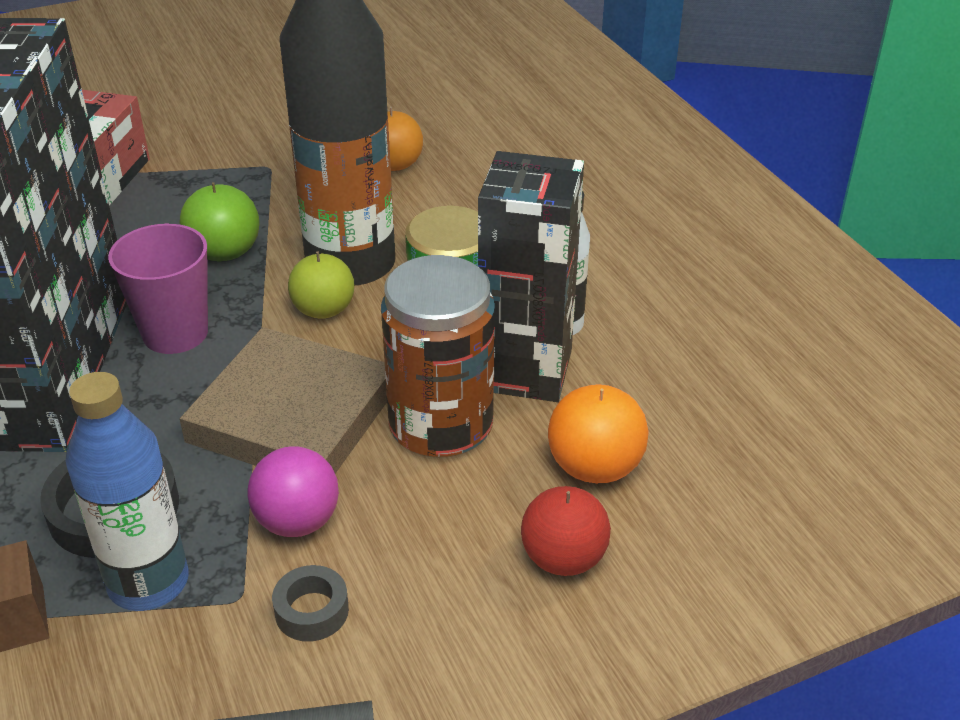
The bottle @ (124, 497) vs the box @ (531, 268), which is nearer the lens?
bottle

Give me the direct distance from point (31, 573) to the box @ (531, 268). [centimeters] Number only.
42.2

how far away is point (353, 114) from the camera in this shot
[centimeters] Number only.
101.7

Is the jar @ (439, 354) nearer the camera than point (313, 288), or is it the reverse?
jar @ (439, 354)

